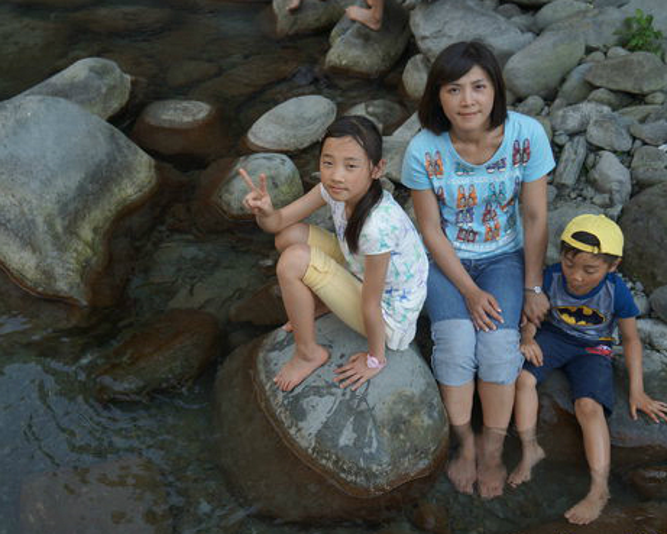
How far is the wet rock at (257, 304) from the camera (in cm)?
367.0
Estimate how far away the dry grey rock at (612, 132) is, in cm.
391.6
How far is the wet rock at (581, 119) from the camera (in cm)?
410.9
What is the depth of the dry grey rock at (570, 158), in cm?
390.0
